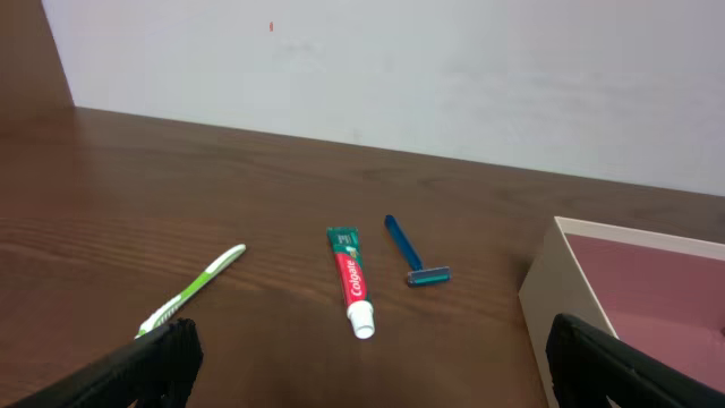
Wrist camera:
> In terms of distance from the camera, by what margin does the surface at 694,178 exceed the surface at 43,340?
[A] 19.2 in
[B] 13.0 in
B
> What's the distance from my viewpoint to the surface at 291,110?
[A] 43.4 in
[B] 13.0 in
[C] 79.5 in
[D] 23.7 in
D
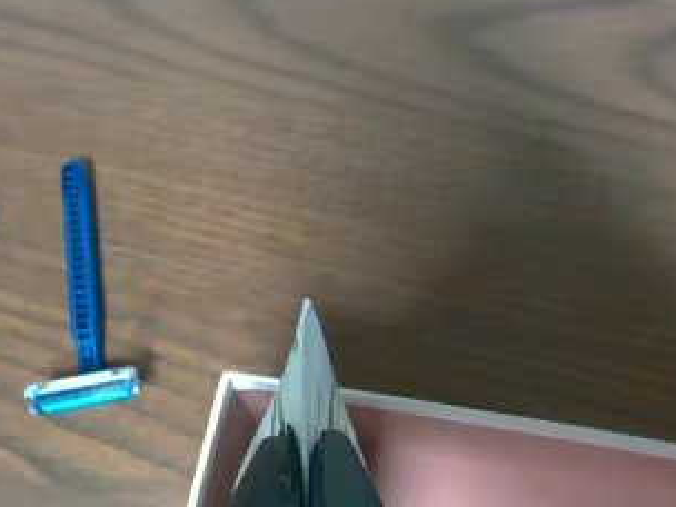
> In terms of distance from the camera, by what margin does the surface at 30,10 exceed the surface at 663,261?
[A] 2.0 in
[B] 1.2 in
A
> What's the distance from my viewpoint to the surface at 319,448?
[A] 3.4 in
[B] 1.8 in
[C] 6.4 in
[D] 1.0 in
A
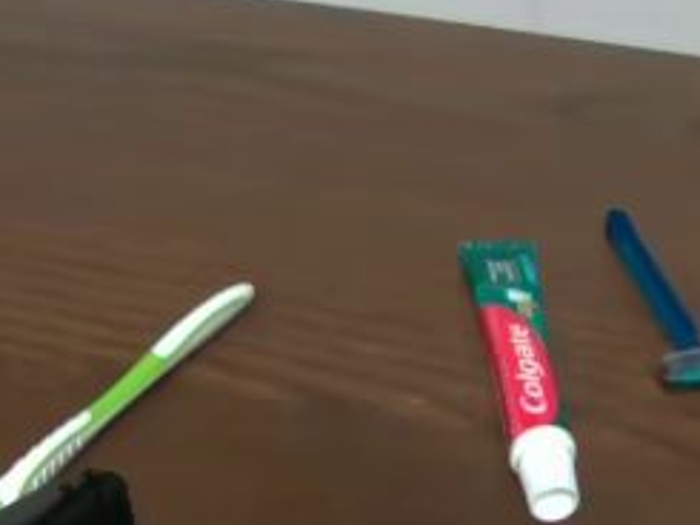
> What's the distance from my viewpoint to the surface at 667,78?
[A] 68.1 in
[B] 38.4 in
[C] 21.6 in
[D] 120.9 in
C
